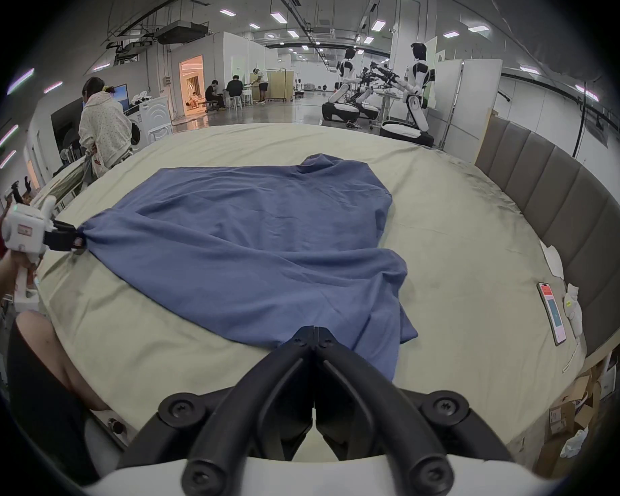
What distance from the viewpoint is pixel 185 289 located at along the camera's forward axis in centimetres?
19.3

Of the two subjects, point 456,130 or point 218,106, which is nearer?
point 456,130

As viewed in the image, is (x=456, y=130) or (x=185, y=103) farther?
(x=185, y=103)

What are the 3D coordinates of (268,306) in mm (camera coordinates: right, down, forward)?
(-43, 60, 187)

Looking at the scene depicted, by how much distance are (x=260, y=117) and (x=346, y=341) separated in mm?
4710

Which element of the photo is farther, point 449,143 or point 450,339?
point 449,143

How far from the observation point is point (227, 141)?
2.060ft

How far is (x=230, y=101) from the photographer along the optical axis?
4.718m

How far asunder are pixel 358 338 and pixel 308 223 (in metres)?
0.183

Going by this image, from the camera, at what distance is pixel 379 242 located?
277 mm

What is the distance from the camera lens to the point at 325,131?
75.7cm

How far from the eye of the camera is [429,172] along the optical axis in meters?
0.526

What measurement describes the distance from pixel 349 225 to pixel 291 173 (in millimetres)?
193

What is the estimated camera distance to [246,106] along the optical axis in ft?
16.815

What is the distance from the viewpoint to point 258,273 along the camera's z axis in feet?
0.702

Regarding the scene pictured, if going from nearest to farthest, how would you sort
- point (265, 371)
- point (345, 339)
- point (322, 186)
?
point (265, 371)
point (345, 339)
point (322, 186)

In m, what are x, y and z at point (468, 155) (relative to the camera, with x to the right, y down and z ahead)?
(2.171, -1.272, 1.833)

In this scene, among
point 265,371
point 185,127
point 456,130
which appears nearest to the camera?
point 265,371

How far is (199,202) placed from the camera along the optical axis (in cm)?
32.3

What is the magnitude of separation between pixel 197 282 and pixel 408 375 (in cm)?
25.8

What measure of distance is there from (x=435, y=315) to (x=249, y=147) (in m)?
0.649

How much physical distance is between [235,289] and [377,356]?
163mm

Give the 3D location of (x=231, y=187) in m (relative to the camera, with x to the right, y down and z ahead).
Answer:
(-0.164, -0.126, 0.365)
